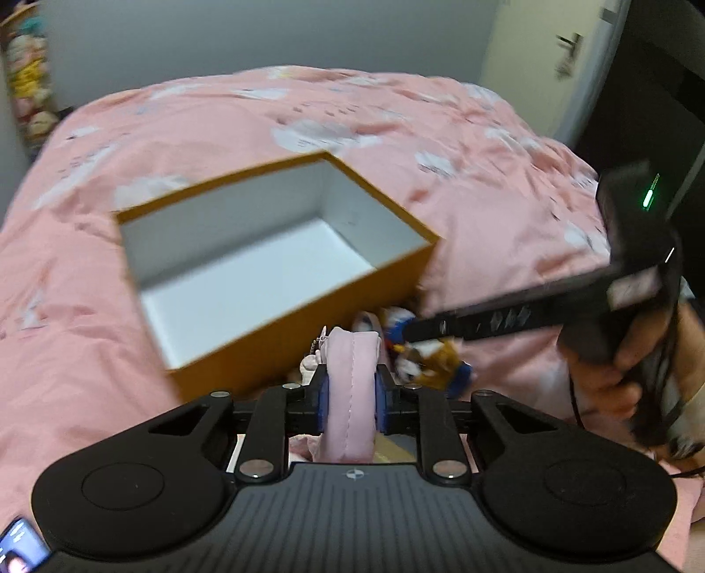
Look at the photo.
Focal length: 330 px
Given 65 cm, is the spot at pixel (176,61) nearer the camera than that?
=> No.
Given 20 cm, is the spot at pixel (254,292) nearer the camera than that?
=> No.
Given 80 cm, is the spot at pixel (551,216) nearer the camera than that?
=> Yes.
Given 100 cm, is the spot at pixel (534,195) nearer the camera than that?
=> Yes.
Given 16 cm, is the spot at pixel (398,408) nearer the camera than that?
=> Yes.
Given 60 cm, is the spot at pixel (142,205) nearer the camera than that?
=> Yes.
